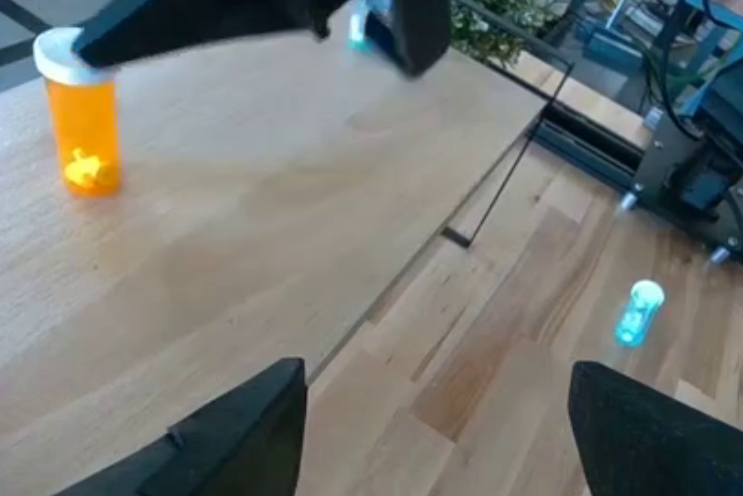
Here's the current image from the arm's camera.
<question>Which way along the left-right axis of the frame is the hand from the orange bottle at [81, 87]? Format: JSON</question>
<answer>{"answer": "right"}</answer>
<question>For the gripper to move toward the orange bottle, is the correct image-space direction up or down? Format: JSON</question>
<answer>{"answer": "up"}</answer>
